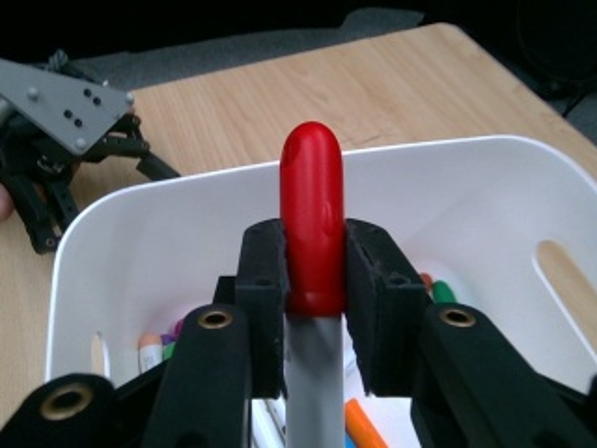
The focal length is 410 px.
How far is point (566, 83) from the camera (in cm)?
141.5
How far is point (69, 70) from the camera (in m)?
0.249
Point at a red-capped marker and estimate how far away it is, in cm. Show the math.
Position in the image: (310, 163)
Edge pixels: (280, 219), (344, 219)
Size in pixels = 344 - 280 = 64 px
True size ≈ 1.6 cm
Distance from the camera = focal length · true size / size in pixels = 410 · 1.6 / 64 = 10.2 cm
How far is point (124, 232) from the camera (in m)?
0.195
